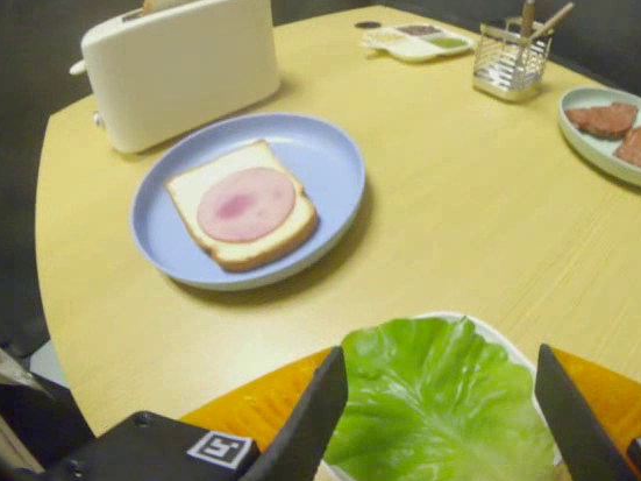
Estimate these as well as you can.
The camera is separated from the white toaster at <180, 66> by thirty-six centimetres.
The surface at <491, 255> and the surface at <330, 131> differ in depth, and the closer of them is the surface at <491, 255>.
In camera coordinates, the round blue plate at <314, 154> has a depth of thirty-seven centimetres.
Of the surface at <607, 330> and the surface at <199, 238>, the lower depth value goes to the surface at <607, 330>.
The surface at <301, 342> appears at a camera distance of twenty-seven centimetres.
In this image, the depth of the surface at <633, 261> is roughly twenty-five centimetres.
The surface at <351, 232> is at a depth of thirty-three centimetres.
